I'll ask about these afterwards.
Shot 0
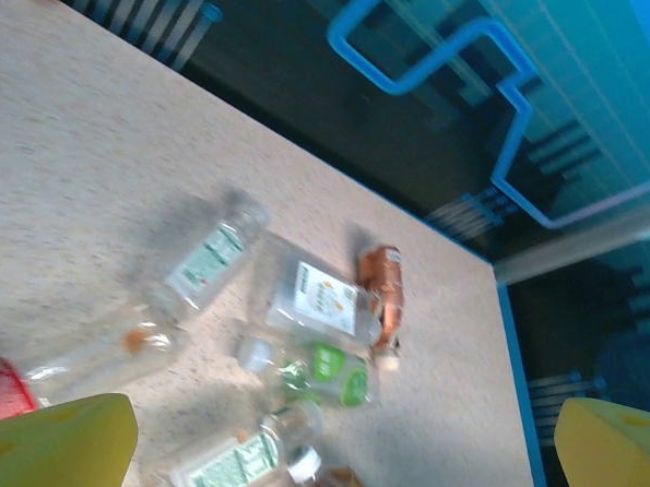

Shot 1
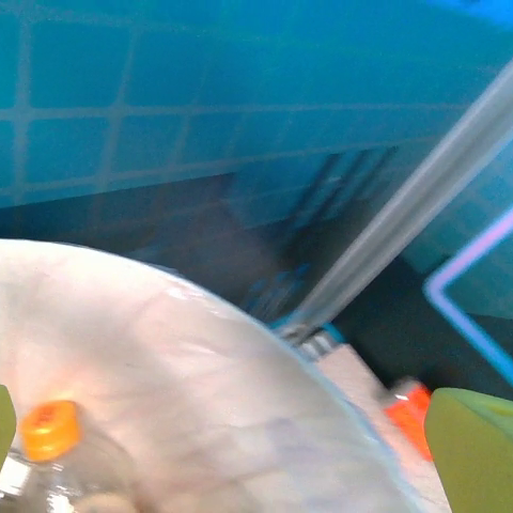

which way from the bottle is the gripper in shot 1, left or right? right
